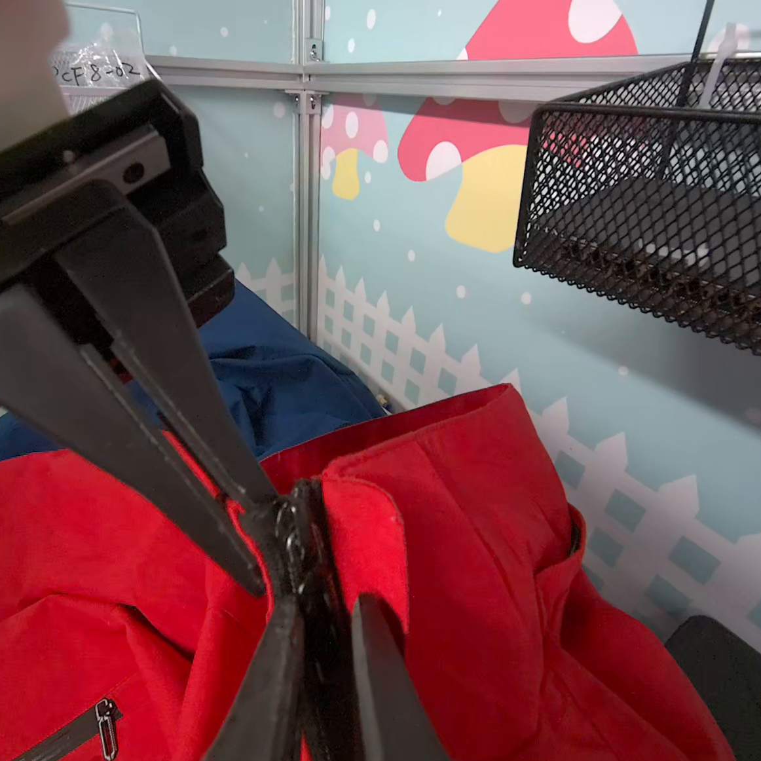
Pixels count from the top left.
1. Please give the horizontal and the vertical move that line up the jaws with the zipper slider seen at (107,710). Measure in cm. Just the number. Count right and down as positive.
(-15.7, 24.1)
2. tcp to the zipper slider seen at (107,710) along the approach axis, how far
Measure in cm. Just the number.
11.4
